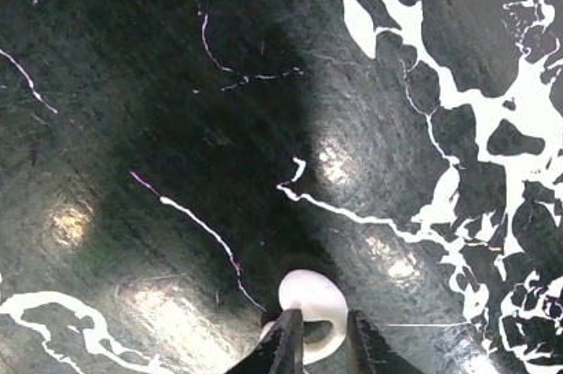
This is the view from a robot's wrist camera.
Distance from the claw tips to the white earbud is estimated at 0.5 inches.
